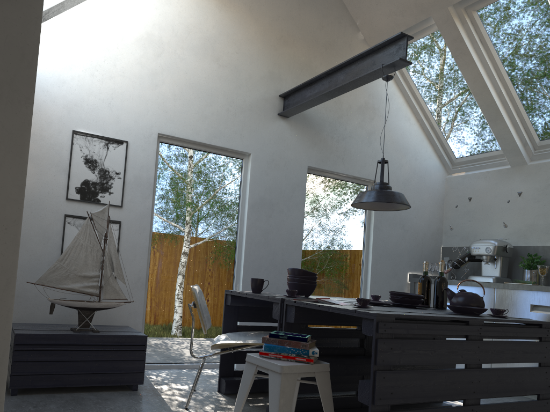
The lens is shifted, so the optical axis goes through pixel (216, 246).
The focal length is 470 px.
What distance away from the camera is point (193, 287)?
319cm

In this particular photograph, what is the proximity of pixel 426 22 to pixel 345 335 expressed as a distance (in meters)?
3.61

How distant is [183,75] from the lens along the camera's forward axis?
4.35 m

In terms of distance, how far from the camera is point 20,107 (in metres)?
2.05

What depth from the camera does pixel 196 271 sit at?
4481 mm

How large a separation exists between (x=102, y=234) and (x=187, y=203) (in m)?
1.13

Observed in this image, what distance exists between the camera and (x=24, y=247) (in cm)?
372

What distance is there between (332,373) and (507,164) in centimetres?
389

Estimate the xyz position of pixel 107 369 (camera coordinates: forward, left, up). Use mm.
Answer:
(3366, 792, -888)

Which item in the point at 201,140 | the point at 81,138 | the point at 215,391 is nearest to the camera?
the point at 215,391

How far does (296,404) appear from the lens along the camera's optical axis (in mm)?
2972

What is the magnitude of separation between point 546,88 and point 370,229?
84.7 inches

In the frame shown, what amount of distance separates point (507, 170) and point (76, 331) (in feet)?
16.0

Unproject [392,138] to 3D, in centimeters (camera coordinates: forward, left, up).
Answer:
(554, -209, 127)

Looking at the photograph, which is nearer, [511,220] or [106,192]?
[106,192]

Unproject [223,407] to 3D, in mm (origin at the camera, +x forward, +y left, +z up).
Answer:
(3218, -35, -1110)

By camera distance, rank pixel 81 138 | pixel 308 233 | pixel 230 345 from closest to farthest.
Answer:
pixel 230 345
pixel 81 138
pixel 308 233

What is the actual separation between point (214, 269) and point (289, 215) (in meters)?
0.99

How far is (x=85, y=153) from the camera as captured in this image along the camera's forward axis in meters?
3.93

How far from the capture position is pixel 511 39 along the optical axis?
4480mm

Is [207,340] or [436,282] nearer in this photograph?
[436,282]

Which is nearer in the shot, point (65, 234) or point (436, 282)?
point (436, 282)

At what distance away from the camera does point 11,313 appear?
6.63ft
